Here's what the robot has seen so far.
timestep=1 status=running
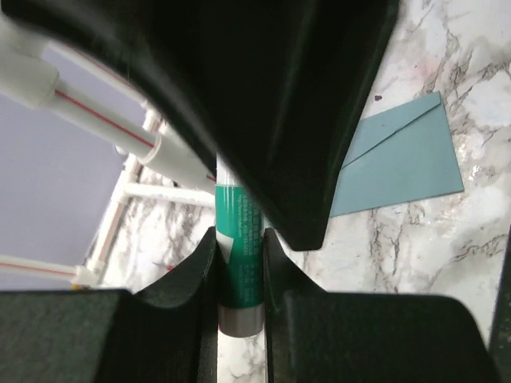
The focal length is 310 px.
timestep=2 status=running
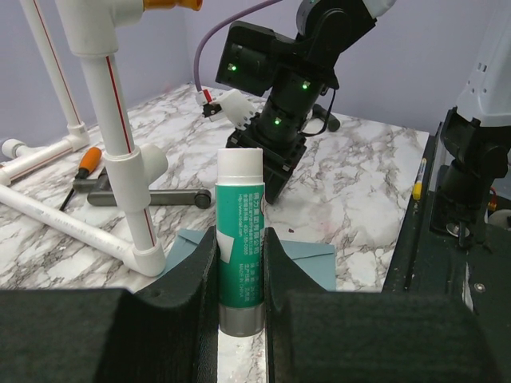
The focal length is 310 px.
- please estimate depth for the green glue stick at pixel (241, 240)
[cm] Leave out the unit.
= 11.7
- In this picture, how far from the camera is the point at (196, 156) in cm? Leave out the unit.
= 62.8
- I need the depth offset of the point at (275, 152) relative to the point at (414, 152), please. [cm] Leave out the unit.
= -22.4
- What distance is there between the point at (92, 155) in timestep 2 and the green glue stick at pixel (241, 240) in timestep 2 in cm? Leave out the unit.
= 56.8
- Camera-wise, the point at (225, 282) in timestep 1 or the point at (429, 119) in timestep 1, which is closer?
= point at (225, 282) in timestep 1
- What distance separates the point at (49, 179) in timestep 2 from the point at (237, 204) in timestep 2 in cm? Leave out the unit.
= 58.1
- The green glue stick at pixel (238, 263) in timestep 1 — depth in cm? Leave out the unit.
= 11.7
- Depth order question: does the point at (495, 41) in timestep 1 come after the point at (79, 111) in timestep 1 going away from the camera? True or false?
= true
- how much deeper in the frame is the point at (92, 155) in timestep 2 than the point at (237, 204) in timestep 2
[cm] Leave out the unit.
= 47.2
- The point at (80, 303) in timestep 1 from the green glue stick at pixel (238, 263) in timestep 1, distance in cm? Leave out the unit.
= 8.6
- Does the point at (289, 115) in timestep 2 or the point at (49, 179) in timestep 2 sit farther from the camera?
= point at (49, 179) in timestep 2
